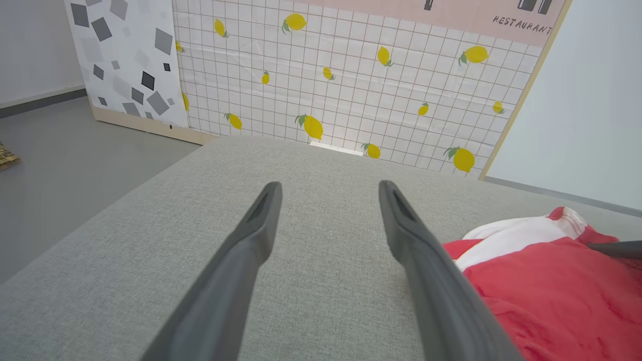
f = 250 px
<question>Tell me how far into the scene the surface at (x=240, y=62) sits, measured from the camera.</question>
<answer>roughly 90.2 cm</answer>
<question>How far back from the lens is the surface at (x=288, y=91)?</question>
<answer>roughly 91.9 cm</answer>
<question>How far from the camera would you say the surface at (x=255, y=255) is?</question>
<answer>roughly 7.7 cm</answer>
<question>distance camera the surface at (x=284, y=332)</question>
<answer>roughly 18.4 cm</answer>
<question>Tell me the distance from the camera to the surface at (x=403, y=19).</question>
<answer>roughly 74.0 cm</answer>
<question>How far into the scene is the surface at (x=179, y=213), counting from the camera?</question>
<answer>roughly 28.1 cm</answer>
<question>What's the z-distance of the surface at (x=447, y=129) from the camera?</question>
<answer>roughly 86.5 cm</answer>
